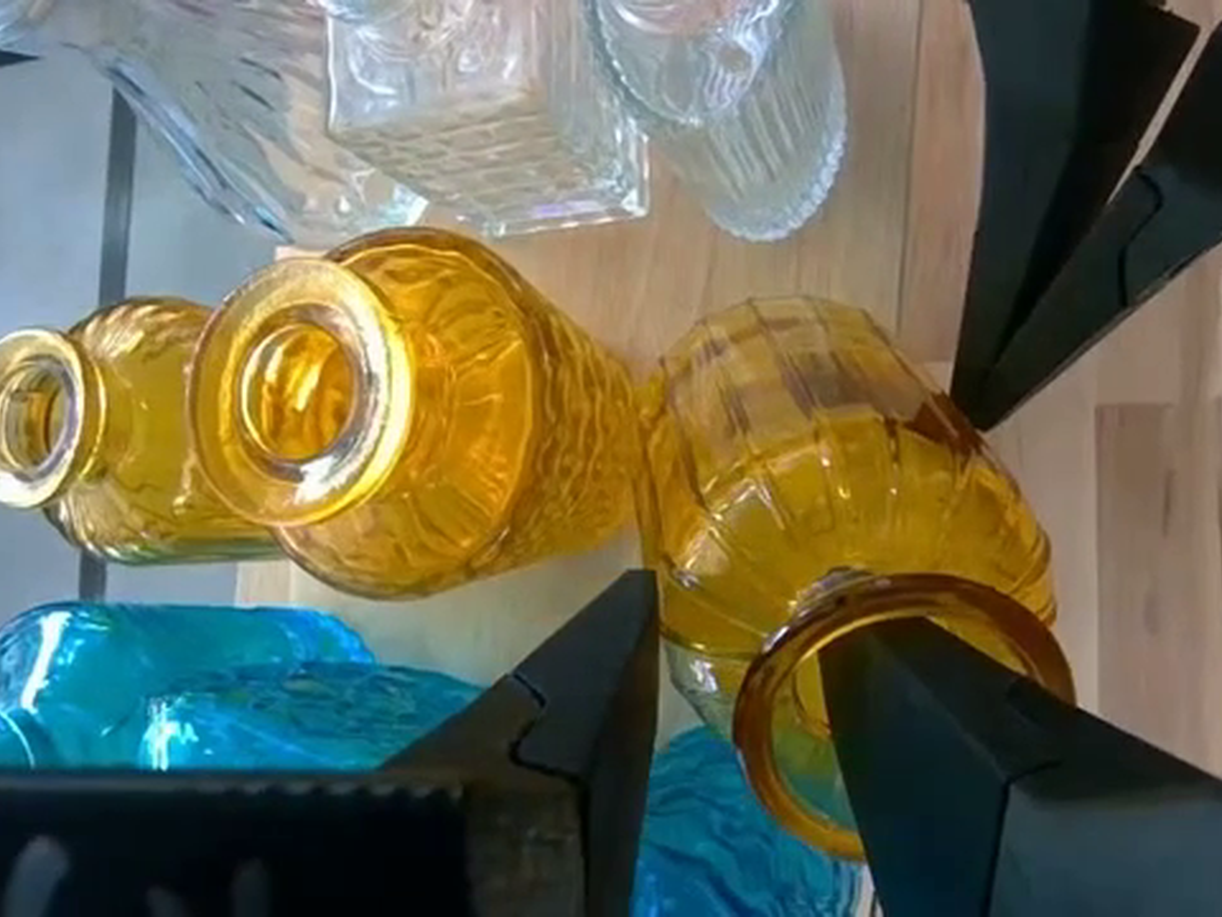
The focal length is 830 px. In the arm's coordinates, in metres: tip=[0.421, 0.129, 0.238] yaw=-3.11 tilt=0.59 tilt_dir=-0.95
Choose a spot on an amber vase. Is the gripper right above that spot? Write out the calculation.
Amber vase: pixel (836, 513)
Where the gripper would land: (751, 609)
Offset right in the image ≈ 0.013 m
Offset up in the image ≈ 0.012 m
Image right, in the arm's axes = (cos(yaw), sin(yaw)) = (cos(-3.11), sin(-3.11)) = (-1.000, -0.032)
Image up, in the arm's axes = (-sin(yaw), cos(yaw)) = (0.032, -1.000)
Move = offset right × image right + offset up × image up = 0.013 × (-1.000, -0.032) + 0.012 × (0.032, -1.000) = (-0.013, -0.012) m
Goal = tip + move = (0.421, 0.129) + (-0.013, -0.012) = (0.408, 0.117) m
Length of the move = √((-0.013)² + (-0.012)²) = 0.018 m
Lined up (within 0.02 m)? 0.018 < 0.02, so yes
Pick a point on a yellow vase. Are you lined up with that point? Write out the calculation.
Yellow vase: pixel (411, 421)
Where the gripper would land: (751, 609)
Offset right in the image ≈ -0.054 m
Offset up in the image ≈ 0.029 m
Image right, in the arm's axes = (cos(yaw), sin(yaw)) = (cos(-3.11), sin(-3.11)) = (-1.000, -0.032)
Image up, in the arm's axes = (-sin(yaw), cos(yaw)) = (0.032, -1.000)
Move = offset right × image right + offset up × image up = -0.054 × (-1.000, -0.032) + 0.029 × (0.032, -1.000) = (0.055, -0.027) m
Goal = tip + move = (0.421, 0.129) + (0.055, -0.027) = (0.476, 0.102) m
Length of the move = √(0.055² + (-0.027)²) = 0.061 m
Lined up (within 0.02 m)? 0.061 ≥ 0.02, so no
